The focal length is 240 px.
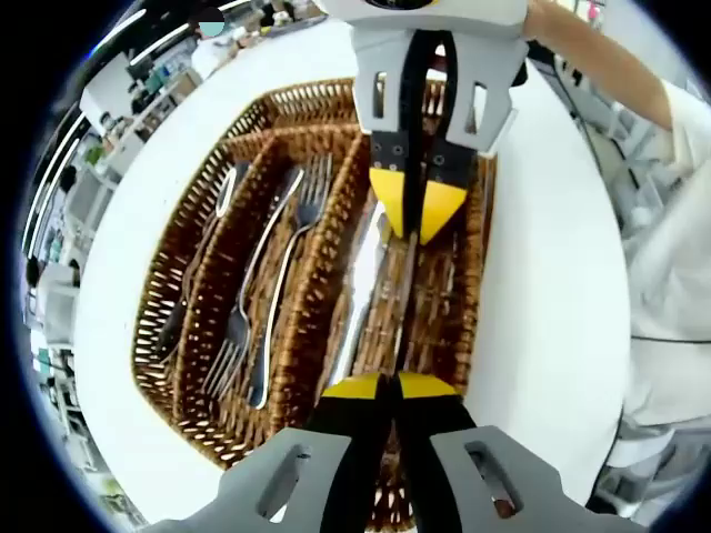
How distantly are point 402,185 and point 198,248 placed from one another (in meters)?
0.202

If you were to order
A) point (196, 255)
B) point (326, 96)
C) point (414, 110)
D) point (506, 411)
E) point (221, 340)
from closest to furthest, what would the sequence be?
point (414, 110), point (506, 411), point (221, 340), point (196, 255), point (326, 96)

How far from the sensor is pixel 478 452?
4.9 centimetres

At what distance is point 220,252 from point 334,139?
124 millimetres

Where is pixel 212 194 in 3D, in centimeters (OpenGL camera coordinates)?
(-17.2, 8.2, -19.1)

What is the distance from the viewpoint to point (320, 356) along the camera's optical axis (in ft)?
0.456

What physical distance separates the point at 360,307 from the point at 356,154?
104 mm

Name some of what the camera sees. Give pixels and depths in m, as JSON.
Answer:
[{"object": "spoon", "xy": [227, 193], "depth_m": 0.175}, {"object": "held knife", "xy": [407, 272], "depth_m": 0.146}]

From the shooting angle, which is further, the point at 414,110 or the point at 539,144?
the point at 539,144

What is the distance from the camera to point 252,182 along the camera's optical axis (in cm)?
15.9

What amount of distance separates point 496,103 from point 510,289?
12.4 centimetres

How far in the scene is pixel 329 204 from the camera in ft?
0.434

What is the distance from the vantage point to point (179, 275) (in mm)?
169

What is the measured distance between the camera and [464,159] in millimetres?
97

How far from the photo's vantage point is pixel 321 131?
16.0 centimetres

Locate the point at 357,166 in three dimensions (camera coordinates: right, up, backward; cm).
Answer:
(-1.4, 7.5, -15.2)

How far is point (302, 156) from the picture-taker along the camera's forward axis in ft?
0.617

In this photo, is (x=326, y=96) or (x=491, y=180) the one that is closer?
(x=491, y=180)
